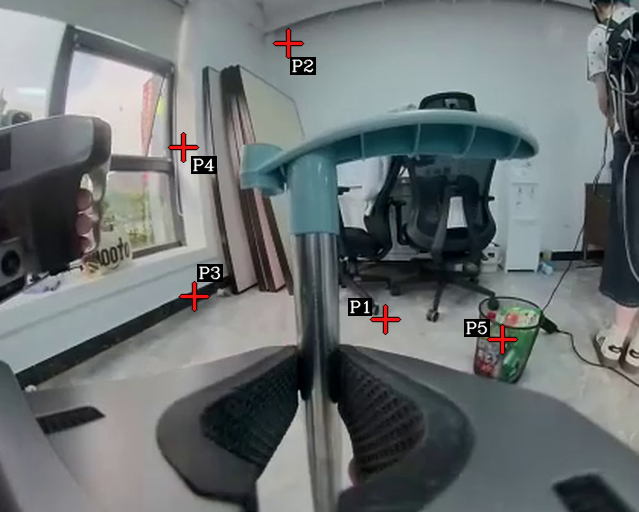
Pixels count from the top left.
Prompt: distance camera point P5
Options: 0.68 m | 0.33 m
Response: 0.68 m

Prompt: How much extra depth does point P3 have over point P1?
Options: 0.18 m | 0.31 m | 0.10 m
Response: 0.31 m

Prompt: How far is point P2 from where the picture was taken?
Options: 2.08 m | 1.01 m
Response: 2.08 m

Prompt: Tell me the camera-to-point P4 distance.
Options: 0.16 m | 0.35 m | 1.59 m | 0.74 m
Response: 1.59 m

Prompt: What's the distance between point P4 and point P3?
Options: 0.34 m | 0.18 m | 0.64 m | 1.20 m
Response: 1.20 m

